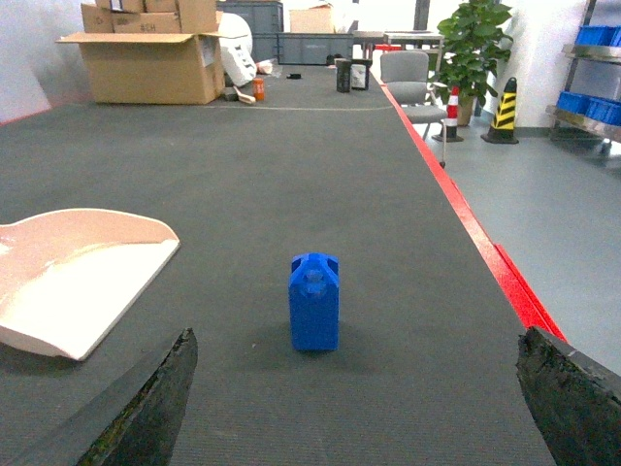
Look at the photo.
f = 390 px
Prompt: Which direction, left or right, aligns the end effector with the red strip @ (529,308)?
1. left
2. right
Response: 2

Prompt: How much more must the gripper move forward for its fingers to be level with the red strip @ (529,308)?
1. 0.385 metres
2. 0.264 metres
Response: 2

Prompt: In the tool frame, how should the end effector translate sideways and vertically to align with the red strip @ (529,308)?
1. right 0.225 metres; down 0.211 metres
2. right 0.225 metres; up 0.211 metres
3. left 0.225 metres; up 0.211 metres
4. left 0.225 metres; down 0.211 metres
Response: 1

